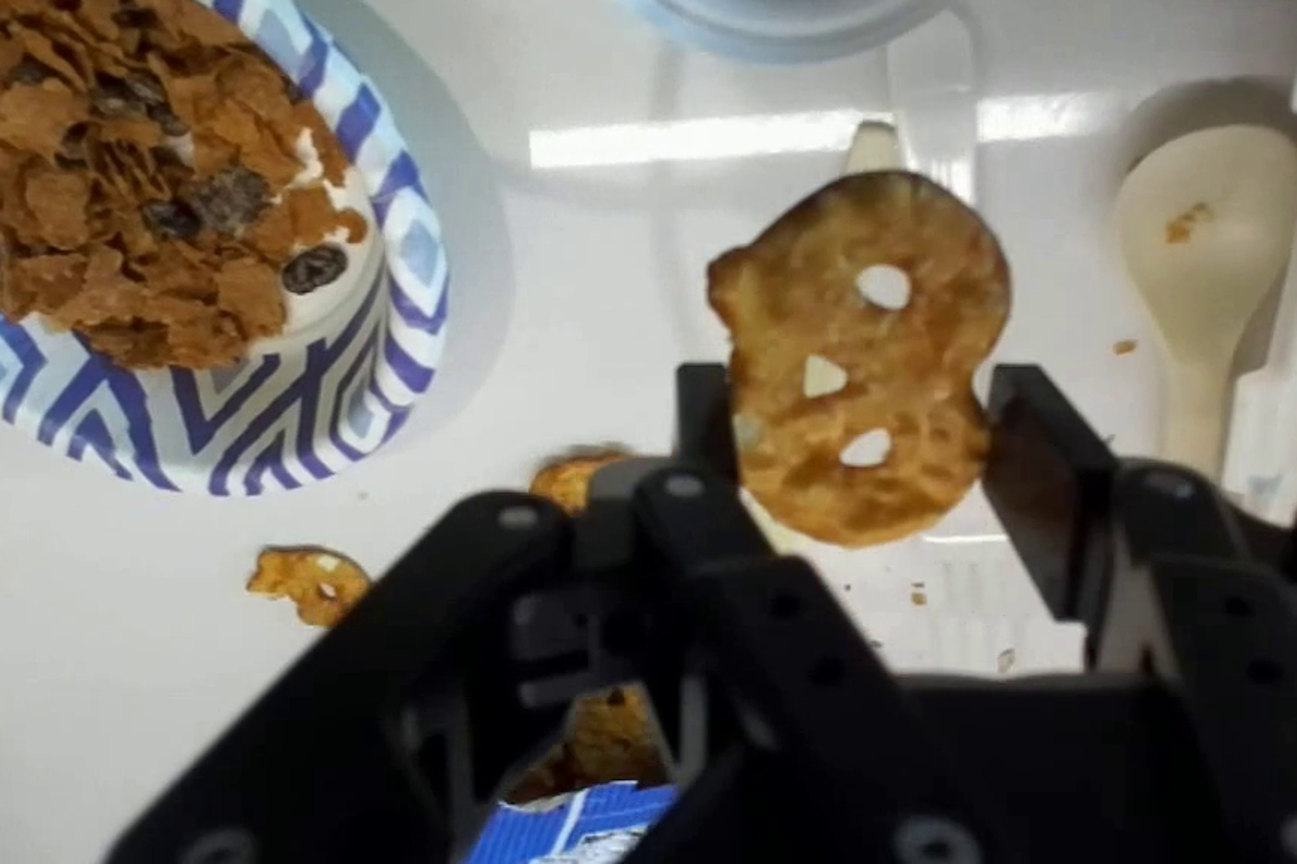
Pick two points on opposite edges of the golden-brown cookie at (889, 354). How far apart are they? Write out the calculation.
True size: about 4.0 cm
Edges: (730, 383), (1000, 335)
Size in pixels = sqrt((1000 - 730)^2 + (383 - 335)^2) = 274 px
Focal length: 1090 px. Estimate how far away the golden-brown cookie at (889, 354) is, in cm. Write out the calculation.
Depth = focal length * true size / size in pixels = 1090 * 4.0 / 274 = 15.9 cm
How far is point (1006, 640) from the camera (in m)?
0.307
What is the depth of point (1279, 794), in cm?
7.4
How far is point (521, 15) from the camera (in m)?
0.235
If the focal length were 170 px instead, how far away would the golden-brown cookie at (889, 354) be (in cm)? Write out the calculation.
Depth = focal length * true size / size in pixels = 170 * 4.0 / 274 = 2.5 cm
